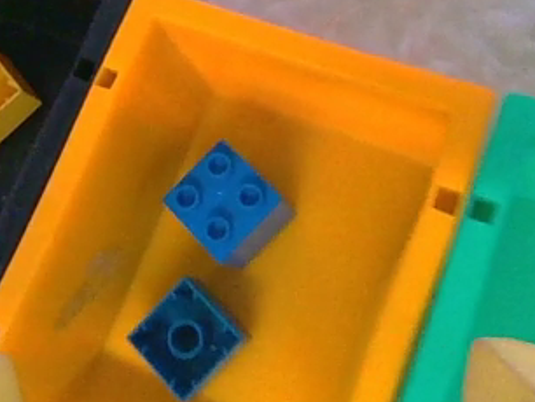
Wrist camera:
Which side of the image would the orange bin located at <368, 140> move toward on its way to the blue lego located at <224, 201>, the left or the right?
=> Left.
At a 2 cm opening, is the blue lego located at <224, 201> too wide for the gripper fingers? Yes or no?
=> Yes.
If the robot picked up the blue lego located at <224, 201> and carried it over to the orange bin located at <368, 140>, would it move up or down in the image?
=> Up.
